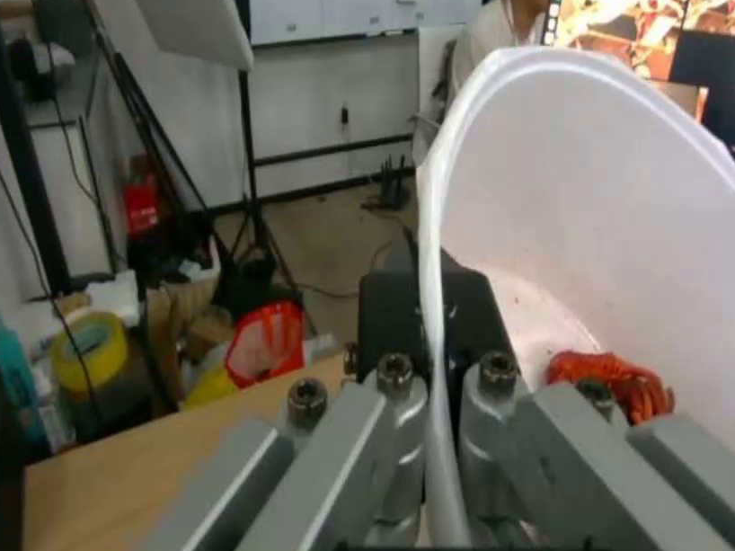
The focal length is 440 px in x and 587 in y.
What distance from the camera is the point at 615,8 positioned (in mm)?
1113

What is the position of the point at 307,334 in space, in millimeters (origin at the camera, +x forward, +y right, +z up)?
(2012, -275, -204)

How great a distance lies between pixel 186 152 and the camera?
8.874 ft

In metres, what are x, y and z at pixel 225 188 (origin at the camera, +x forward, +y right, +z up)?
(2.883, -0.940, 0.431)

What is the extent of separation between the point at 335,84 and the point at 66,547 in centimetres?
268.4

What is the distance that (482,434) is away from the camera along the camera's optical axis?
0.094 metres

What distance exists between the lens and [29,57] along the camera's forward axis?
5.094 ft

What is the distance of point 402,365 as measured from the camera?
0.101 m

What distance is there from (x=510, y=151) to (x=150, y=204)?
260.0cm

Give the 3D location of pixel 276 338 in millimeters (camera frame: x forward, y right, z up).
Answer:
(1643, -342, -177)

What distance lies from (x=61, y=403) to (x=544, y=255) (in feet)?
2.931

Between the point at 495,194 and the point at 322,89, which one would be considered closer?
the point at 495,194

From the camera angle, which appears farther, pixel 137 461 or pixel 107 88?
pixel 107 88

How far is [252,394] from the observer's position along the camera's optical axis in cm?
66.5

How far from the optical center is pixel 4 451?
51.9 cm

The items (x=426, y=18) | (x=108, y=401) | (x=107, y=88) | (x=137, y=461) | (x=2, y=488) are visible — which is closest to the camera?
(x=2, y=488)

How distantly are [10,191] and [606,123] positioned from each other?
1.315 meters

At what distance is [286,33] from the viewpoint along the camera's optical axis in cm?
250.7

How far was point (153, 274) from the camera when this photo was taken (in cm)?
203.8

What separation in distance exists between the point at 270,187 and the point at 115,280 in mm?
1872

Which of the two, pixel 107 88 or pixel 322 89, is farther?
pixel 322 89

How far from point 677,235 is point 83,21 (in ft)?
8.292

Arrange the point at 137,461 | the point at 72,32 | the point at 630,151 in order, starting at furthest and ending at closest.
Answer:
the point at 72,32, the point at 137,461, the point at 630,151
